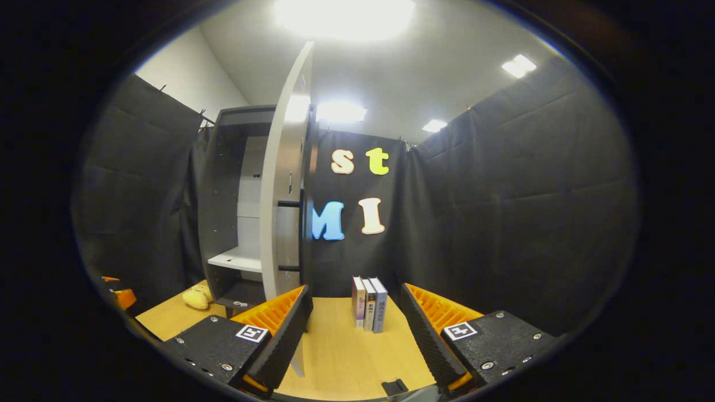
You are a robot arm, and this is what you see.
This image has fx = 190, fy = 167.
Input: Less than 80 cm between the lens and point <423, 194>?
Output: No
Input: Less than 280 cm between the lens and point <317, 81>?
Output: Yes
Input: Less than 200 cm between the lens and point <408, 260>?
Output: Yes
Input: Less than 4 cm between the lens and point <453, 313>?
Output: No
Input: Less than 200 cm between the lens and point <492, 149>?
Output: Yes
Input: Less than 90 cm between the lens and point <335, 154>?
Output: No
